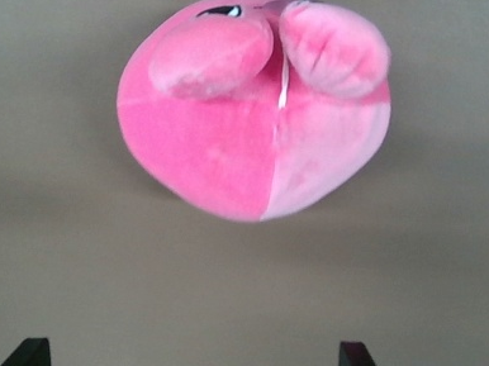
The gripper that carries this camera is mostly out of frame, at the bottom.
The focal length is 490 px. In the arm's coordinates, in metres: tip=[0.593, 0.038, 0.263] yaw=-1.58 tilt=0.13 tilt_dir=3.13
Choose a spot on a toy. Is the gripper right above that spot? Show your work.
Toy: pixel (252, 100)
Spot straight below the gripper: (212, 211)
Error right in the image: about 0.023 m
Error up in the image: about 0.073 m
Image right, in the arm's axes = (cos(yaw), sin(yaw)) = (cos(-1.58), sin(-1.58)) = (-0.009, -1.000)
Image up, in the arm's axes = (-sin(yaw), cos(yaw)) = (1.000, -0.009)
Move = error right * image right + error up * image up = 0.023 * (-0.009, -1.000) + 0.073 * (1.000, -0.009) = (0.073, -0.024) m
New position = tip + move = (0.593, 0.038) + (0.073, -0.024) = (0.666, 0.014) m
Length of the move = sqrt(0.073^2 + (-0.024)^2) = 0.077 m
Lined up (within 0.02 m)? 0.077 >= 0.02, so no
